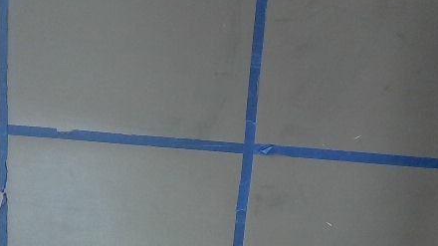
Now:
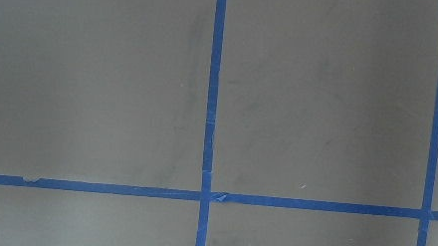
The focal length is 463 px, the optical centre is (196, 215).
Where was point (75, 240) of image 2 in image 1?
[111, 195]
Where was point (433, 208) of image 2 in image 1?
out of view
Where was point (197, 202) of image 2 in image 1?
[240, 155]
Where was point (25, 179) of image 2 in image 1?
[59, 131]
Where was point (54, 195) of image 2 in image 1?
[89, 148]
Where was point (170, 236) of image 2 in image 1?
[211, 191]
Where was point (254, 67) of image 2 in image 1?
[305, 2]
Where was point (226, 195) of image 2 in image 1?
[271, 147]
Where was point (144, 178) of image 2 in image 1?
[183, 129]
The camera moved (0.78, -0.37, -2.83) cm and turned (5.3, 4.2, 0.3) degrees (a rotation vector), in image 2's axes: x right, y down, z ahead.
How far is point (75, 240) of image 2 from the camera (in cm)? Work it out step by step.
Same point in image 1: (111, 195)
Lens distortion: small
Corrected for the turn = (111, 195) rotated by (-5.3, -4.2, -0.3) degrees = (75, 238)
Disparity in y = 238 - 240 = -2 px, too small to triangulate
Depth ~ 48.9 cm
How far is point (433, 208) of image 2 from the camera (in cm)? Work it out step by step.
Same point in image 1: out of view, so can't triangulate
Depth ~ 49.5 cm
